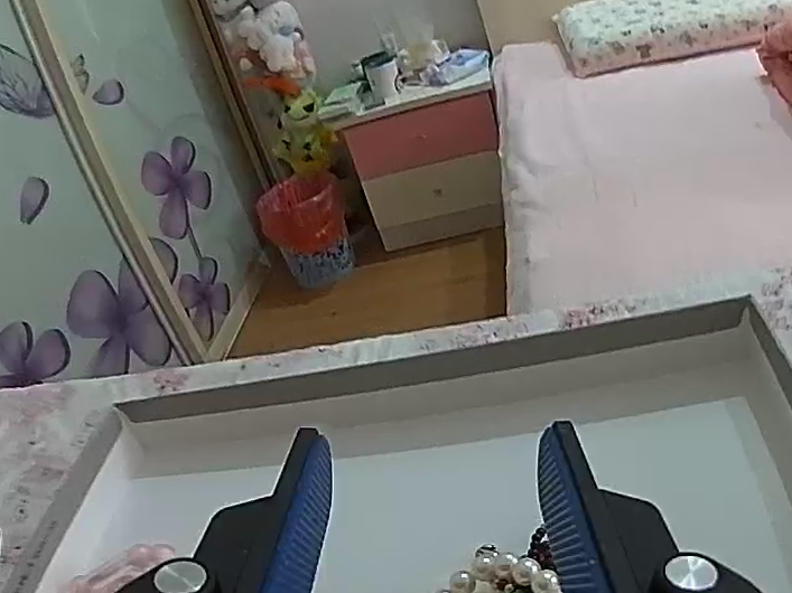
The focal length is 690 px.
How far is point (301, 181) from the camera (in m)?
2.178
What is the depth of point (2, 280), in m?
1.193
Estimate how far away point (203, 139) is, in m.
2.075
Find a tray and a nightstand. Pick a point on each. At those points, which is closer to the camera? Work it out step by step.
Tray: pixel (689, 411), depth ≈ 28.1 cm
Nightstand: pixel (427, 148), depth ≈ 200.5 cm
Comparison: 28.1 < 200.5
Answer: tray
